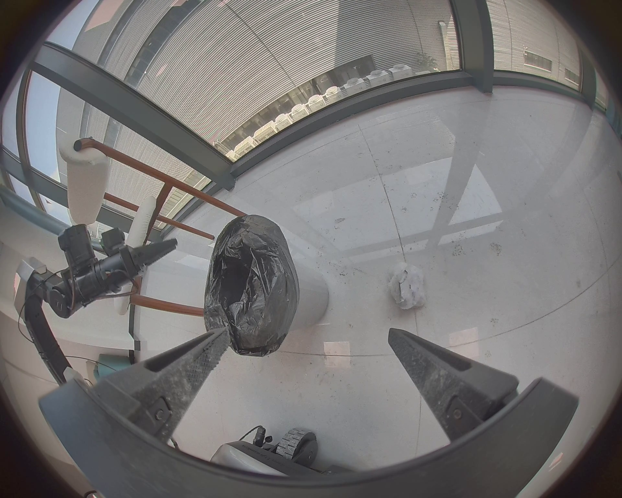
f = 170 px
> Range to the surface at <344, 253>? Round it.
It's 50 centimetres away.
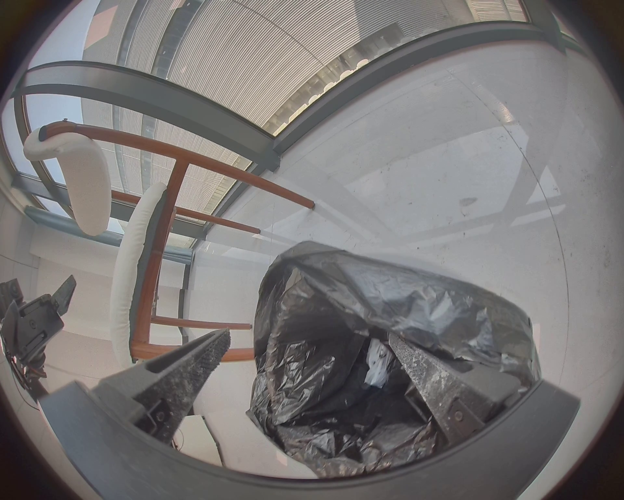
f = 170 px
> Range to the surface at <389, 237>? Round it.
It's 34 centimetres away.
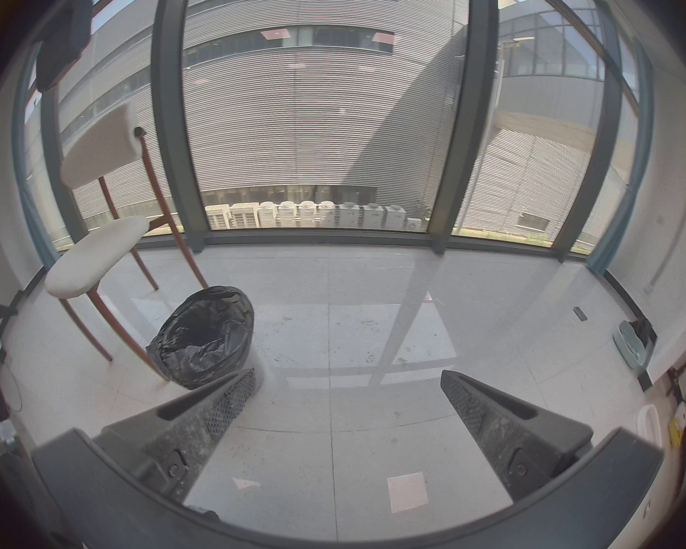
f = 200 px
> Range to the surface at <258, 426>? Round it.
It's 43 centimetres away.
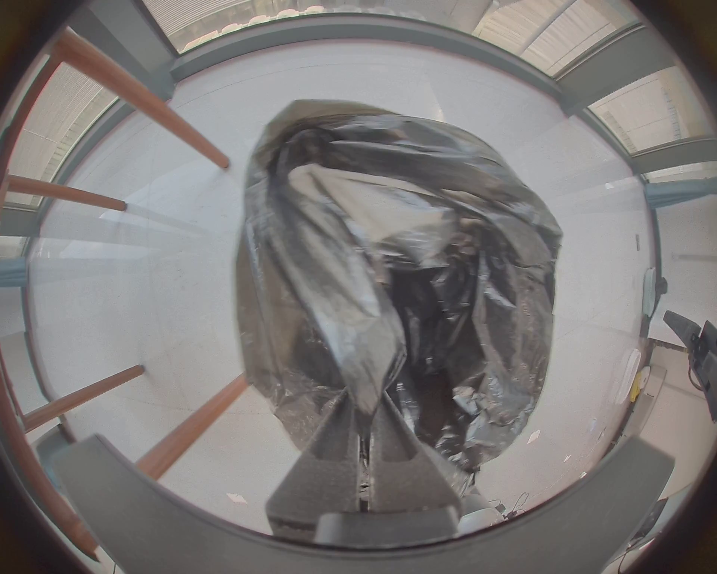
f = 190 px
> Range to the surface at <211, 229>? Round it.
It's 32 centimetres away.
